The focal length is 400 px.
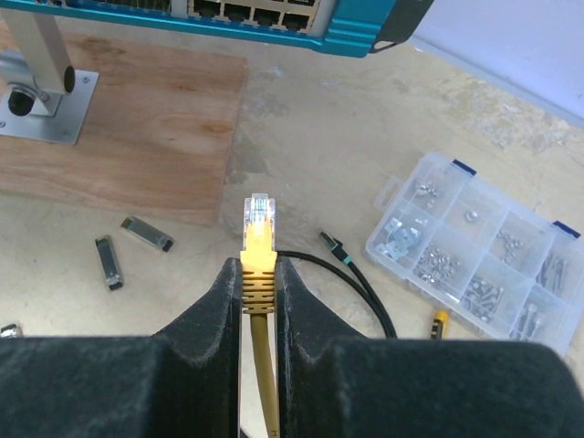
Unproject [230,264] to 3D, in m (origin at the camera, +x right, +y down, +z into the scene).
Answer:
(-0.023, 0.016, 0.143)

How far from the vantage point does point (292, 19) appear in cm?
19.2

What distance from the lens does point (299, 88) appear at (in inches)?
19.52

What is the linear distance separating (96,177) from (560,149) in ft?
1.799

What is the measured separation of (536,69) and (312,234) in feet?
1.211

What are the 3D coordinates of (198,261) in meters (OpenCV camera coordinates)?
(-0.098, 0.044, 0.408)

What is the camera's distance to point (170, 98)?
45.9cm

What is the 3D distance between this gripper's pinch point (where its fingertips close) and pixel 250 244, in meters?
0.019

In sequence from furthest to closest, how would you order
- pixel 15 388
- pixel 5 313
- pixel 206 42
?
pixel 206 42, pixel 5 313, pixel 15 388

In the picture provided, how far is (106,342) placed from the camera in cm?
3.4

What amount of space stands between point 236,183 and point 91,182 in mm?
157

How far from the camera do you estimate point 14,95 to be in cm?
38.7

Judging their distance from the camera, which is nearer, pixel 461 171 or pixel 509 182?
pixel 461 171

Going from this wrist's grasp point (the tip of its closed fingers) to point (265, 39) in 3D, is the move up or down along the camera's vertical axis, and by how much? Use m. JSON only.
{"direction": "up", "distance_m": 0.118}

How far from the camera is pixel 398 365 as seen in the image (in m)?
0.034

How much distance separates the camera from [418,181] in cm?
42.8

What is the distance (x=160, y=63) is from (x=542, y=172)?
478mm

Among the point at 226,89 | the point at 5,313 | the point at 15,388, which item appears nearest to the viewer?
the point at 15,388

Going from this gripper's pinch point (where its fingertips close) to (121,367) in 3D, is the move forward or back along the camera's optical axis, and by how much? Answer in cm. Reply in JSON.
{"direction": "back", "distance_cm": 11.5}

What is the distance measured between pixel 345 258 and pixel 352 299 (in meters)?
0.043

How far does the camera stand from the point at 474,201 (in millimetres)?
422

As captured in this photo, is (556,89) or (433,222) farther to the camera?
(556,89)

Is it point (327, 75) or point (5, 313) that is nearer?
point (5, 313)

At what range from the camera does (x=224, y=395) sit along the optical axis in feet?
0.214

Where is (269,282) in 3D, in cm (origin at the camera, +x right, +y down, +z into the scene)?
(-0.8, 2.2, 13.8)

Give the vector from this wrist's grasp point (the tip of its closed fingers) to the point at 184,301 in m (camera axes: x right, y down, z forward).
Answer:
(-0.096, 0.055, 0.245)

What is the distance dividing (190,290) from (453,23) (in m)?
0.474
